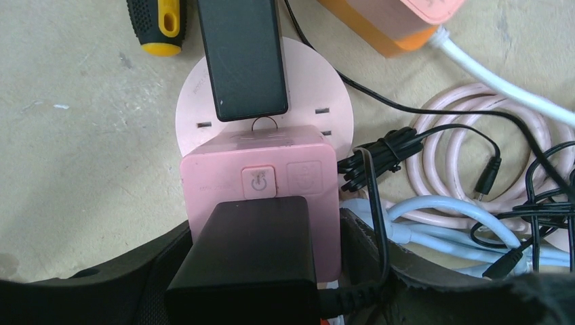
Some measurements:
- Which way must you shift to be aligned with the screwdriver near (159,16): left or right? Tell me briefly.
- Left, I think.
- How far is the black adapter near (244,280) from the end effector fingertips? Answer in a sentence.
- The fingertips are 3.3 inches from the black adapter near (244,280).
- How far ahead of the fingertips, in the direction they point, is the screwdriver near (159,16)? Tell me briefly.
- 2.9 inches.
